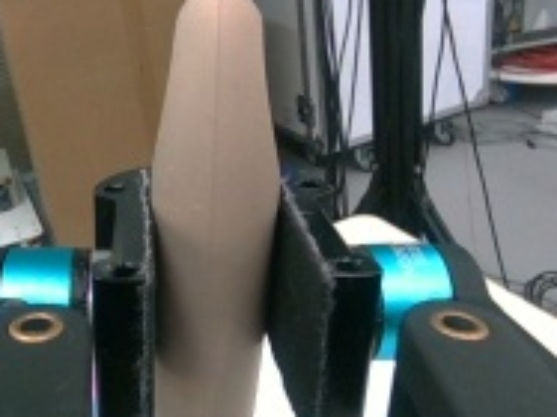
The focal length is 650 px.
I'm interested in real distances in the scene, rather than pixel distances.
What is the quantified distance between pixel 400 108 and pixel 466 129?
1.25 m

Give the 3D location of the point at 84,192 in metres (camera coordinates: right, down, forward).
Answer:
(-0.601, -0.051, 1.944)

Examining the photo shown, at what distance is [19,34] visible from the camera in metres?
1.70

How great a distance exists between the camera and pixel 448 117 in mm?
2544

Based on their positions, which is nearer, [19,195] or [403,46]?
[403,46]

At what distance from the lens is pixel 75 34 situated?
5.764ft

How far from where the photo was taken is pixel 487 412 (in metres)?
0.06

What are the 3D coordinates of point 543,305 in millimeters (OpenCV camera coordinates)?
(619, 232, 1724)

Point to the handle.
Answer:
(215, 96)

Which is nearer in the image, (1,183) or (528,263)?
(528,263)

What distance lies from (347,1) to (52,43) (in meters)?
0.80

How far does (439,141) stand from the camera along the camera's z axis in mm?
2572

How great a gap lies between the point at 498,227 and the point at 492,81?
3.293 ft

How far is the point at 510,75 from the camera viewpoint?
275.2 centimetres

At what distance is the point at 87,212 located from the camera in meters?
1.97

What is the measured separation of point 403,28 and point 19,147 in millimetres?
1716

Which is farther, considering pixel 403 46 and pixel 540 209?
pixel 540 209

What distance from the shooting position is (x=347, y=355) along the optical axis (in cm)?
8.5
